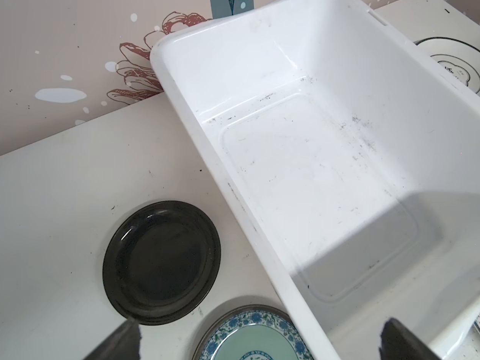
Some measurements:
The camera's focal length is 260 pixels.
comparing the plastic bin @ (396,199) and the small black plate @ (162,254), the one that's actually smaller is the small black plate.
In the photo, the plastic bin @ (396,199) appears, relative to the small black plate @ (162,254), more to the right.
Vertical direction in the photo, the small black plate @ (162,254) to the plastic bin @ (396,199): up.
